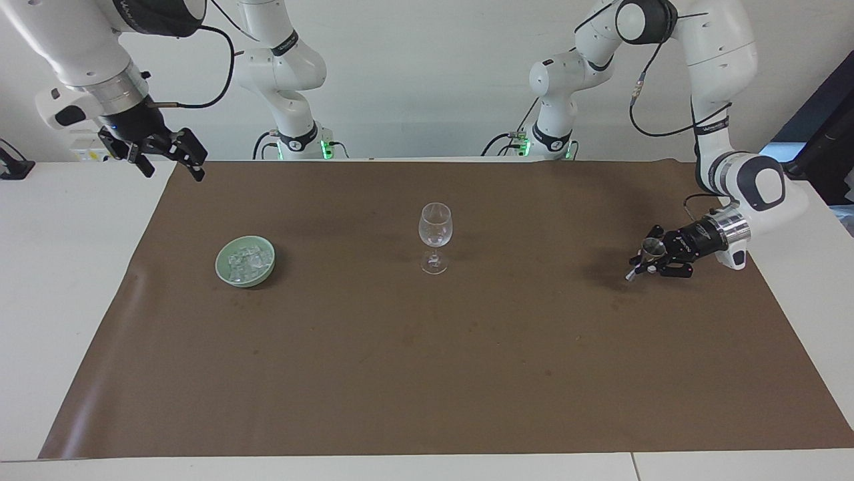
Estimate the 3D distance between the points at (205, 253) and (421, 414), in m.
0.671
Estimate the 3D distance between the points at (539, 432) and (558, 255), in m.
0.436
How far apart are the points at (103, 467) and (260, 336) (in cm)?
34.6
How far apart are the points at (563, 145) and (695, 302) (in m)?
0.596
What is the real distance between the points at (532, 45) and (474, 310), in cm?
117.4
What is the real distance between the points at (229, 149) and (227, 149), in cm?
1.2
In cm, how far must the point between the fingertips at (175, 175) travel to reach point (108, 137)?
10.8
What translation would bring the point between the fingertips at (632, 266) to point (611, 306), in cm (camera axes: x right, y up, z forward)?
-2.1, -9.8, 5.6
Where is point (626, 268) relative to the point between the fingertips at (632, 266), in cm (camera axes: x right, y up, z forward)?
4.4, -1.1, 11.9
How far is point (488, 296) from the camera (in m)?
0.987
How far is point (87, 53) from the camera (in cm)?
49.4
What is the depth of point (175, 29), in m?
0.536
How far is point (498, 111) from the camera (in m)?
1.863
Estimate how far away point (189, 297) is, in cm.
96.8
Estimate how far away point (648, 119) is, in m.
1.929
